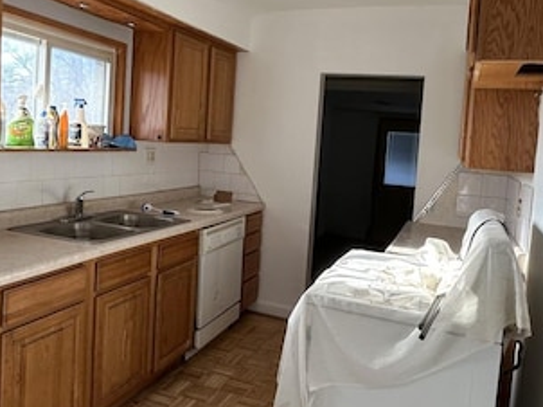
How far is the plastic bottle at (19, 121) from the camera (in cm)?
242.6
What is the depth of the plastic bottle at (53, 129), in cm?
260.0
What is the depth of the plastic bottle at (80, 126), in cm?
277.3
